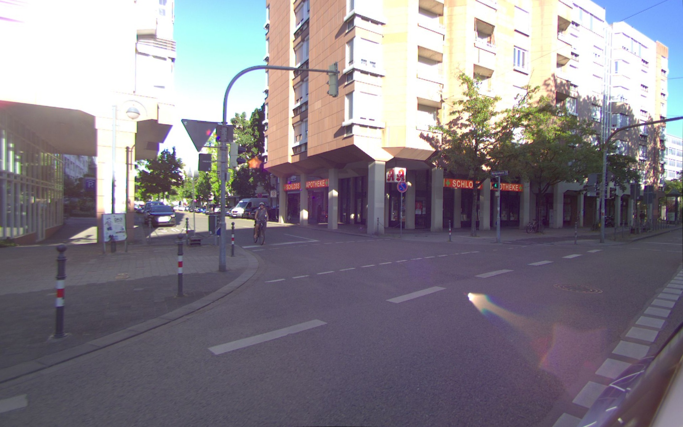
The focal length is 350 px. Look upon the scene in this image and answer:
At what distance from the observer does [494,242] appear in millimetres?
16347

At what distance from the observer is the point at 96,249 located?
1226 centimetres

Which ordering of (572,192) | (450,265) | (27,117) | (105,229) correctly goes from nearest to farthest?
(450,265) < (105,229) < (27,117) < (572,192)

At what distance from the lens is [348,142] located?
20275mm

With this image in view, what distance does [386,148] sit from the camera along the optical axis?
68.5ft

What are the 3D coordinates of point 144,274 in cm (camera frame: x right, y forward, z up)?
(-414, 762, -136)

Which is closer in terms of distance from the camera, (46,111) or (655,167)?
(46,111)

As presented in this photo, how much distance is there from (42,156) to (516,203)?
116 ft

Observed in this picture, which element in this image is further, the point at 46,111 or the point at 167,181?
the point at 167,181

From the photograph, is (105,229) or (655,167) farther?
(655,167)

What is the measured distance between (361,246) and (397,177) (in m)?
10.2

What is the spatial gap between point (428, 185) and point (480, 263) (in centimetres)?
1760

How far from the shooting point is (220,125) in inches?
337

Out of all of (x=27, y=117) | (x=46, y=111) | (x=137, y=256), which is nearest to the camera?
(x=137, y=256)

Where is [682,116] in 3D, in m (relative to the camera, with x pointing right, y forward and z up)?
(15.75, 16.11, 4.10)

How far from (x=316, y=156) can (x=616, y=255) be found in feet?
57.0

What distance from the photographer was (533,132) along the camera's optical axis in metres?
23.4

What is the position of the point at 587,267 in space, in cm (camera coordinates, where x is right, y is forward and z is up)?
(636, 897, -142)

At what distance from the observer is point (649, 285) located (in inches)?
267

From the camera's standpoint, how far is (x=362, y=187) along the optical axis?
31129mm

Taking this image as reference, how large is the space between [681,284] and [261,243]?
40.8 feet

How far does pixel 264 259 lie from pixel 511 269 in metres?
6.64

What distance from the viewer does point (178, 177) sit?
175ft
